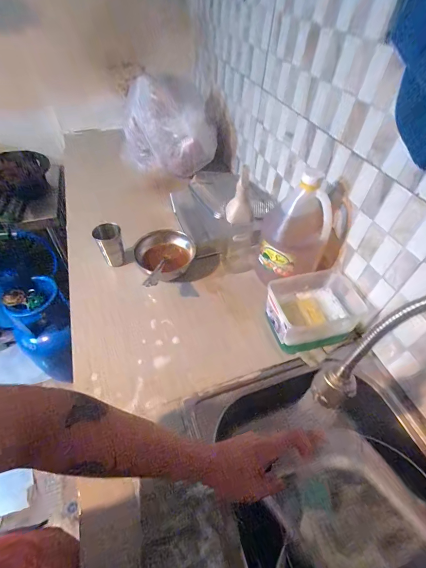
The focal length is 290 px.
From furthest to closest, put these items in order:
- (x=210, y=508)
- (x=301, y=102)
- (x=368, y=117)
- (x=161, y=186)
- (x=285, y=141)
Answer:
1. (x=161, y=186)
2. (x=285, y=141)
3. (x=301, y=102)
4. (x=368, y=117)
5. (x=210, y=508)

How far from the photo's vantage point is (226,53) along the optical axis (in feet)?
3.022

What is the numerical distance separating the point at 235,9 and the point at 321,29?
1.375 feet

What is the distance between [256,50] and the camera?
72.5 centimetres

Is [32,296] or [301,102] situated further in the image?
[32,296]

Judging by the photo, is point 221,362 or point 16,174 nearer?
point 221,362

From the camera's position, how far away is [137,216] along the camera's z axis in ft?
3.447

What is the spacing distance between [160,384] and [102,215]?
0.743 metres

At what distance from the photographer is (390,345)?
21.33 inches

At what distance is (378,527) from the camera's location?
431mm

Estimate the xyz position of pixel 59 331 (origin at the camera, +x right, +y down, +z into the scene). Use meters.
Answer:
(-0.623, 0.194, 1.156)

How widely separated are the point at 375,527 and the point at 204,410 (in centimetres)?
30.8

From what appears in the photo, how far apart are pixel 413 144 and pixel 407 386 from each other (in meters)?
0.413

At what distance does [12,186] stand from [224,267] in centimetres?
93.7

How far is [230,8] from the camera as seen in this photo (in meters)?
0.822

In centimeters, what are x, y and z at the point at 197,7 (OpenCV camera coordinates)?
(-5.3, -95.5, 98.7)

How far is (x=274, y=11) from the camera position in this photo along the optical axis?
639 millimetres

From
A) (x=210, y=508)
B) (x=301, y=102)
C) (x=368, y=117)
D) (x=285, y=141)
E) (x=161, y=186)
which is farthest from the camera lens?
(x=161, y=186)

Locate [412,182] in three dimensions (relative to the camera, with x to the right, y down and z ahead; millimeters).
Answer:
(302, -155, 434)

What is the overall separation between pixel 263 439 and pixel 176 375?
222 millimetres

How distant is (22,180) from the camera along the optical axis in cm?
109.5

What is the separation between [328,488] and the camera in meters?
0.457

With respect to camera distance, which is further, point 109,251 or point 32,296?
point 32,296
